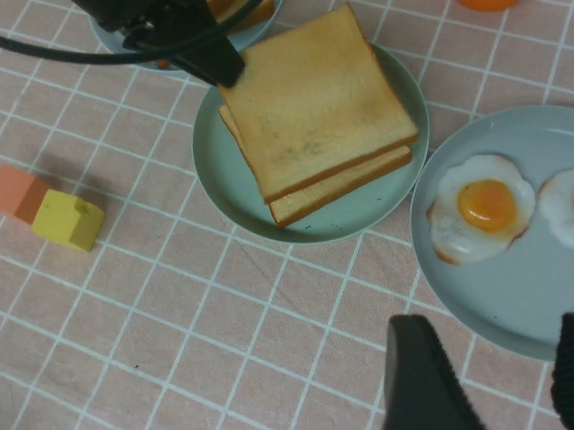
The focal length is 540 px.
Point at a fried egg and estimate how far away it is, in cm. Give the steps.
Pixel: (483, 205)
Edge pixels: (430, 234), (528, 183)
Apparent size = √((528 - 430)² + (234 - 183)²) = 110 px
True size ≈ 8.1 cm
Depth = focal length × true size / apparent size = 540 × 8.1 / 110 = 39.8 cm
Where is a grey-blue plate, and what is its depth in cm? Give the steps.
Pixel: (510, 293)
Edge pixels: (528, 107), (528, 356)
Apparent size = 356 - 107 = 249 px
True size ≈ 18.3 cm
Depth = focal length × true size / apparent size = 540 × 18.3 / 249 = 39.7 cm
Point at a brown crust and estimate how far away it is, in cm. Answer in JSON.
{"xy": [400, 162], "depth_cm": 41.3}
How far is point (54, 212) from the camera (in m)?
0.42
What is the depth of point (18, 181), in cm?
43.1
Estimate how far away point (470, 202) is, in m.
0.40
